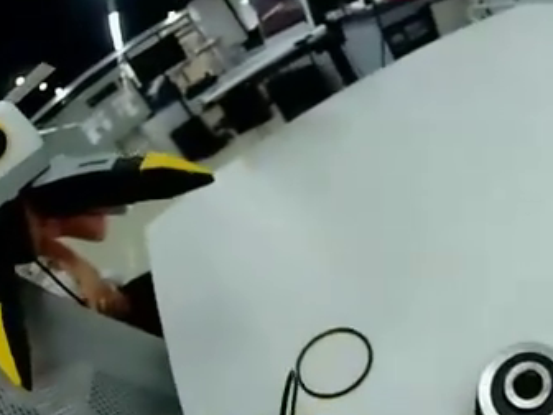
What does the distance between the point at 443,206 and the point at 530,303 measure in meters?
0.10

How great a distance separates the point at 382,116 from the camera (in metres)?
0.41

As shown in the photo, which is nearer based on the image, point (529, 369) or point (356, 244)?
point (529, 369)

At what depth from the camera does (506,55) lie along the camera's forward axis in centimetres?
42.0

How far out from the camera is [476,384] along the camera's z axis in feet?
0.40

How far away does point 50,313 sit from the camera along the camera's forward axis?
20.3 cm

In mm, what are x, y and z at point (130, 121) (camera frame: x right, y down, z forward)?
(-2180, -1347, 4821)

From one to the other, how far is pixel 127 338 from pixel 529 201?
31.6 centimetres

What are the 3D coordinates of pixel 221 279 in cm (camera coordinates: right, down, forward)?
(-4.7, 6.0, 28.8)

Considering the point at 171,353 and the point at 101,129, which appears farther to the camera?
the point at 101,129

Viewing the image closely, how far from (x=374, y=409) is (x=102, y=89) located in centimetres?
562.3

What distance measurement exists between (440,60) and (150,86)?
3.57 meters

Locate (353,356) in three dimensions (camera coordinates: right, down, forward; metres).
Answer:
(0.041, 0.078, 0.168)

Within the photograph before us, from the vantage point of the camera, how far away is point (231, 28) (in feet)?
15.90

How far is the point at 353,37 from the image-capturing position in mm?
1892

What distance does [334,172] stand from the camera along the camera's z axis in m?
0.35

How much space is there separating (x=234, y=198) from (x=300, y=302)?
0.716 ft

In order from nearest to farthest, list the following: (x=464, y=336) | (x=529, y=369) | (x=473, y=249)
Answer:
(x=529, y=369)
(x=464, y=336)
(x=473, y=249)

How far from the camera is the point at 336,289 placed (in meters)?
0.21

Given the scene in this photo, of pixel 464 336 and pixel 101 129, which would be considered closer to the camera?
pixel 464 336

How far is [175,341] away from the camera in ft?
0.81

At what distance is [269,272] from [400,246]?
0.337 ft

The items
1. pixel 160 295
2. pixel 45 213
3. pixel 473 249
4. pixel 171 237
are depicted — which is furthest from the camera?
pixel 171 237
